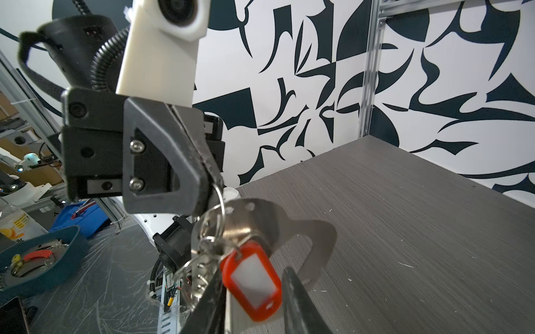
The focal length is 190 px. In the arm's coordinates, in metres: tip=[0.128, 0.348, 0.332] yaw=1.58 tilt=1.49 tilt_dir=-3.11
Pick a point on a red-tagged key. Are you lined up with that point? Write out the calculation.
Red-tagged key: pixel (251, 281)
Spot straight below the gripper: (252, 276)
Offset right in the picture ≈ 0.002 m
Offset up in the picture ≈ -0.010 m
Picture right, in the arm's axes = (cos(yaw), sin(yaw)) = (cos(1.58), sin(1.58)) = (-0.009, 1.000)
Picture up, in the arm's axes = (-sin(yaw), cos(yaw)) = (-1.000, -0.009)
Move = offset right × picture right + offset up × picture up = 0.002 × (-0.009, 1.000) + (-0.010) × (-1.000, -0.009) = (0.010, 0.002) m
New position = tip + move = (0.128, 0.348) + (0.010, 0.002) = (0.138, 0.350) m
Length of the move = √(0.010² + 0.002²) = 0.010 m
Lined up (within 0.02 m)? 0.010 < 0.02, so yes
